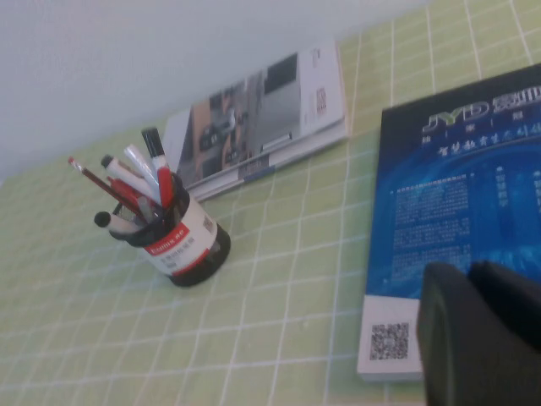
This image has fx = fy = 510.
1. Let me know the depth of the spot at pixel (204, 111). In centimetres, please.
78.0 centimetres
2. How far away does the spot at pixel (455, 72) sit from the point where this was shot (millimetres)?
565 millimetres
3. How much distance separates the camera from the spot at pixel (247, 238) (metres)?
0.562 metres
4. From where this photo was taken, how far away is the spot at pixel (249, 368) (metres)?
0.442 metres
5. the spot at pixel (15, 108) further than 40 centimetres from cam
Yes
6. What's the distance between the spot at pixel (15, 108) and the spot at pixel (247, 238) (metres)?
0.615 metres
